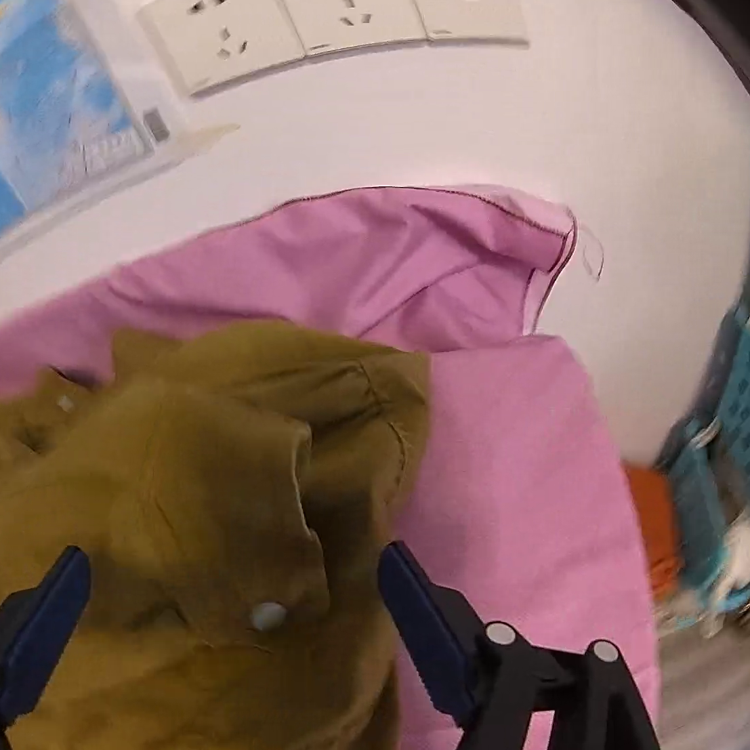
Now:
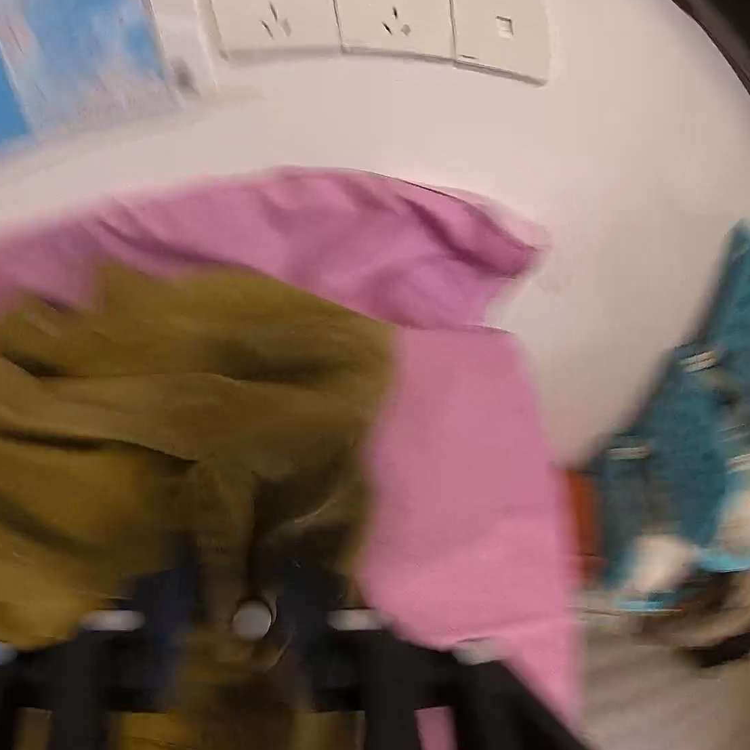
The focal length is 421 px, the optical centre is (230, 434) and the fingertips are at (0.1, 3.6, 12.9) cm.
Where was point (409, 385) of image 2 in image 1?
[454, 420]
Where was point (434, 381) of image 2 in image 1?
[481, 410]
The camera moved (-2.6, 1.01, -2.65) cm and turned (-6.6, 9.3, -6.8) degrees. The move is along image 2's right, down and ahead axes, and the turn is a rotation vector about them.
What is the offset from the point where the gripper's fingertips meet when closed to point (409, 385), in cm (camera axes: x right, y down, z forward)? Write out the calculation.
Match in image 1: (454, 420)
Lens distortion: too large to triangulate
Depth ≈ 25.6 cm
Right of the camera ≈ 11.7 cm
Down from the camera ≈ -3.2 cm
From the fingertips = (right, down, depth) − fingertips = (11.7, -3.2, 25.6) − (0.1, 3.6, 12.9) = (11.6, -6.8, 12.7) cm
Between the fingers? no
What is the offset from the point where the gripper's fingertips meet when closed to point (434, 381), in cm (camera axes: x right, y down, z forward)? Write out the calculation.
Match in image 1: (481, 410)
Lens distortion: too large to triangulate
Depth ≈ 25.4 cm
Right of the camera ≈ 13.5 cm
Down from the camera ≈ -3.5 cm
From the fingertips = (right, down, depth) − fingertips = (13.5, -3.5, 25.4) − (0.1, 3.6, 12.9) = (13.4, -7.1, 12.5) cm
Between the fingers? no
